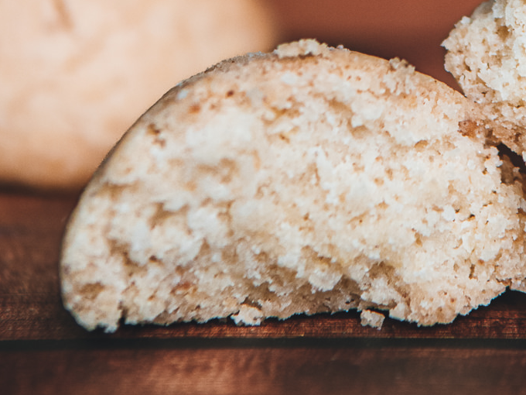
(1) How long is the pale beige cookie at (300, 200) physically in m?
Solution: 0.043 meters.
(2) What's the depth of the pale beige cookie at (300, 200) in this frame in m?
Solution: 0.219 meters.
